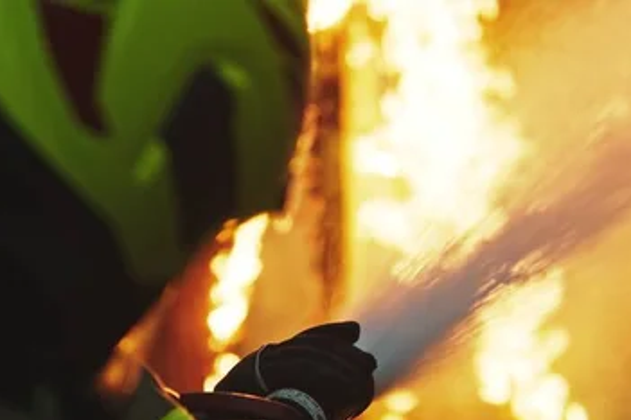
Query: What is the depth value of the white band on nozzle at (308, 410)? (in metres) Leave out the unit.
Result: 1.753
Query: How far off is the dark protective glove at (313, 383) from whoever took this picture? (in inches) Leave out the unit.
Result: 70.6
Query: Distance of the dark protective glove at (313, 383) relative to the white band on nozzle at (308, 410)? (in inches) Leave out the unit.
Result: 1.8
